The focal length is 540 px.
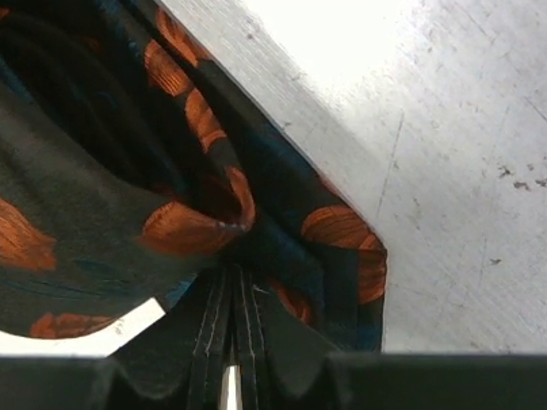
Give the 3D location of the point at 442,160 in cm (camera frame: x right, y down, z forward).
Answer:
(3.8, -1.0, 12.3)

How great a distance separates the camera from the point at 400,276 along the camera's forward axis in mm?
142

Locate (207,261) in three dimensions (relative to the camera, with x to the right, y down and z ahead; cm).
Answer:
(-1.6, 1.3, 12.7)

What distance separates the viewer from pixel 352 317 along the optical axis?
144 mm

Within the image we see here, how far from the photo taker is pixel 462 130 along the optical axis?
0.387 ft

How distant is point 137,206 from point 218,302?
26 mm

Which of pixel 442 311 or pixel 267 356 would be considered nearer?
pixel 267 356

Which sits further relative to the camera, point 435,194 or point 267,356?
point 435,194

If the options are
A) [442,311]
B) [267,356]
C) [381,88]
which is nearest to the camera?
[267,356]

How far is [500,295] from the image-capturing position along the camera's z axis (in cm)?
13.3

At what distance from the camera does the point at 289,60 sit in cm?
12.6

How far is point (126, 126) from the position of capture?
129 mm

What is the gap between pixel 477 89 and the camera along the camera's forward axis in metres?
0.113

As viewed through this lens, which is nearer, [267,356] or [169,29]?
[267,356]

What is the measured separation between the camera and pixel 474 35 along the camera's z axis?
0.354 ft

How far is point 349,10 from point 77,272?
3.21 inches

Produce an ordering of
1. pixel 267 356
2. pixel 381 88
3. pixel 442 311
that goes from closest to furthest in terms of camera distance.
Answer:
pixel 267 356 → pixel 381 88 → pixel 442 311

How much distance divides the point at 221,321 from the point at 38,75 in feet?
0.244

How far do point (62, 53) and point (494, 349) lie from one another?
132 mm

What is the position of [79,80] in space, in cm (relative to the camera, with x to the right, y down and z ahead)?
(-4.8, -3.1, 12.7)

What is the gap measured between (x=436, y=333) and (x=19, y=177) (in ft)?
0.363

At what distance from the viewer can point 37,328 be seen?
12.6 centimetres

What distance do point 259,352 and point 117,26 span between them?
0.278 feet
